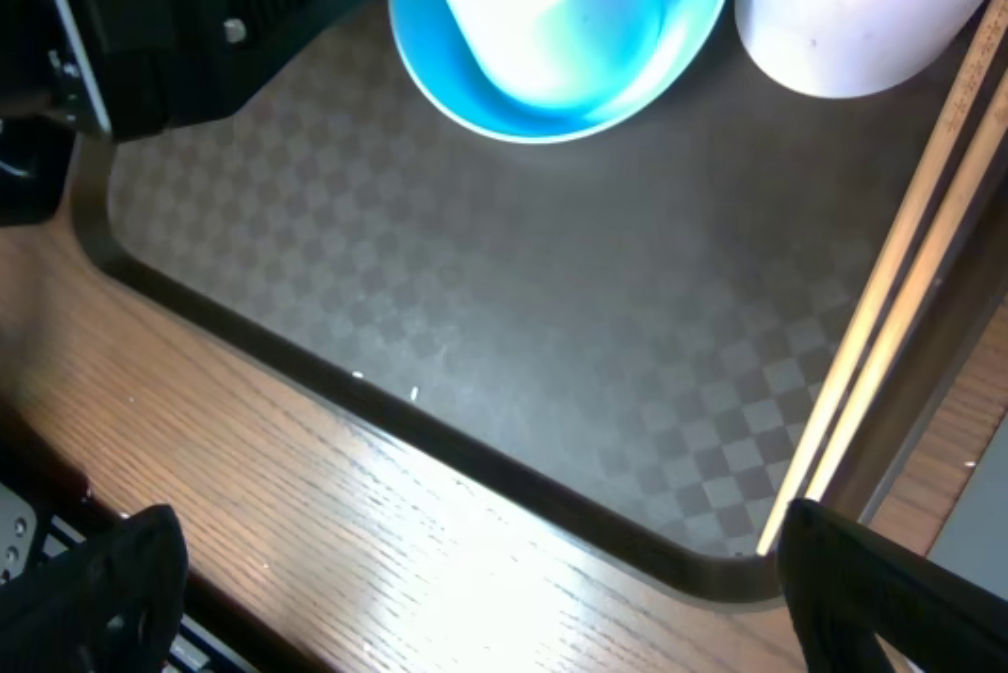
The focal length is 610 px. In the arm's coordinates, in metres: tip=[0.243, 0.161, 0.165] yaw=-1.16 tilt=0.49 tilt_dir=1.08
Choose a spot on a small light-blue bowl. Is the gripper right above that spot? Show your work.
Small light-blue bowl: at (449, 78)
Spot straight below the gripper: (598, 395)
Offset right in the image ≈ -0.051 m
Offset up in the image ≈ 0.121 m
Image right, in the arm's axes = (cos(yaw), sin(yaw)) = (cos(-1.16), sin(-1.16)) = (0.399, -0.917)
Image up, in the arm's axes = (-sin(yaw), cos(yaw)) = (0.917, 0.399)
Move = offset right × image right + offset up × image up = -0.051 × (0.399, -0.917) + 0.121 × (0.917, 0.399) = (0.091, 0.095) m
Goal = tip + move = (0.243, 0.161) + (0.091, 0.095) = (0.334, 0.256) m
Length of the move = √(0.091² + 0.095²) = 0.132 m
Lined up (within 0.02 m)? 0.132 ≥ 0.02, so no
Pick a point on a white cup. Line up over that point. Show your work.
White cup: at (562, 44)
Spot straight below the gripper: (598, 395)
Offset right in the image ≈ -0.005 m
Offset up in the image ≈ 0.120 m
Image right, in the arm's axes = (cos(yaw), sin(yaw)) = (cos(-1.16), sin(-1.16)) = (0.399, -0.917)
Image up, in the arm's axes = (-sin(yaw), cos(yaw)) = (0.917, 0.399)
Move = offset right × image right + offset up × image up = -0.005 × (0.399, -0.917) + 0.120 × (0.917, 0.399) = (0.108, 0.052) m
Goal = tip + move = (0.243, 0.161) + (0.108, 0.052) = (0.351, 0.213) m
Length of the move = √(0.108² + 0.052²) = 0.120 m
Lined up to begin with (within 0.02 m)? 0.120 ≥ 0.02, so no
